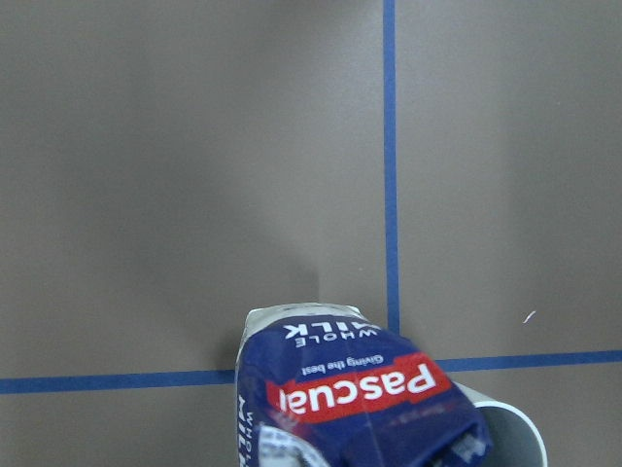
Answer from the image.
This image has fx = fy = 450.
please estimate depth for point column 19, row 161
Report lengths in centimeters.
31.0cm
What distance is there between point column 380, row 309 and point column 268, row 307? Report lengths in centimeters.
9.2cm
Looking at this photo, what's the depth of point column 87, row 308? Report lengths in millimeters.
314mm
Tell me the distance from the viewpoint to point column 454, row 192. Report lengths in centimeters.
37.5cm
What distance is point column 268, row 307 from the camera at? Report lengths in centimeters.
32.3cm
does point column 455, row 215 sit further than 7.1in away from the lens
yes
